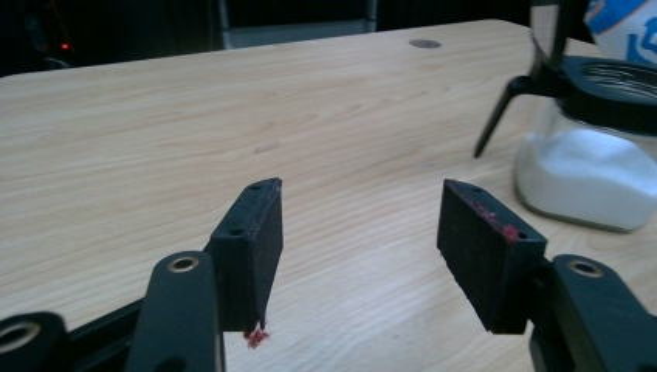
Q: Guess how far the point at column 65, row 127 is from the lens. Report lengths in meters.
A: Roughly 0.296 m.
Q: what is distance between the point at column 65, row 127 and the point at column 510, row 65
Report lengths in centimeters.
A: Estimated: 51.2 cm.
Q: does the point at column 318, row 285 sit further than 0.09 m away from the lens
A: Yes.
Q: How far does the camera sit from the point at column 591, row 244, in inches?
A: It's 7.8 in away.
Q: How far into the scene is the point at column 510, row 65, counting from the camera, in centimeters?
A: That's 44.4 cm.
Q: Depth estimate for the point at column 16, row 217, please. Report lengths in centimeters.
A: Somewhere near 20.8 cm.
